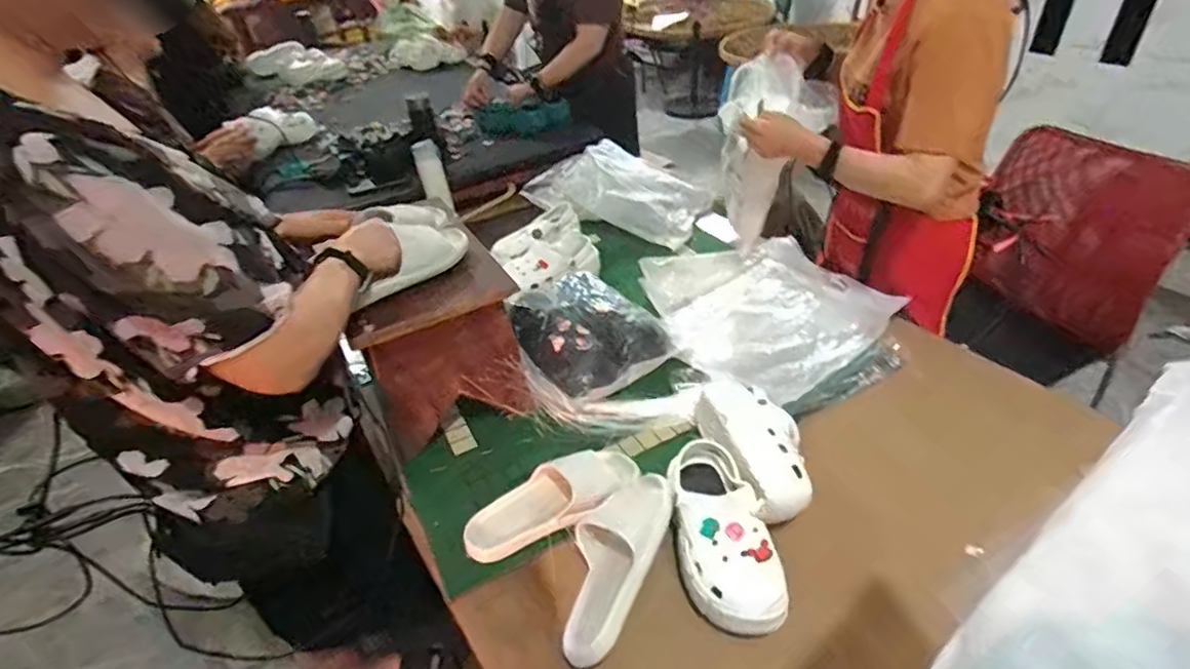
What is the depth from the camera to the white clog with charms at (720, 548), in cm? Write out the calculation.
Opposite edges: (689, 441), (754, 636)
Real span parallel to the image plane ~ 26.4 cm
Apparent span = sqrt((754 - 689)**2 + (636 - 441)**2) = 206 px
Focal length ~ 610 px
Distance = focal length * real span / apparent span = 610 * 26.4 / 206 = 78.2 cm
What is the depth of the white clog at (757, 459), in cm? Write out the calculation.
Opposite edges: (708, 381), (801, 512)
Real span parallel to the image plane ~ 23.3 cm
Apparent span = sqrt((801 - 708)**2 + (512 - 381)**2) = 161 px
Distance = focal length * real span / apparent span = 610 * 23.3 / 161 = 88.3 cm
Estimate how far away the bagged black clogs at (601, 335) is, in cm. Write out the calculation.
Opposite edges: (542, 375), (648, 310)
Real span parallel to the image plane ~ 22.9 cm
Apparent span = sqrt((648 - 542)**2 + (375 - 310)**2) = 124 px
Distance = focal length * real span / apparent span = 610 * 22.9 / 124 = 112.7 cm
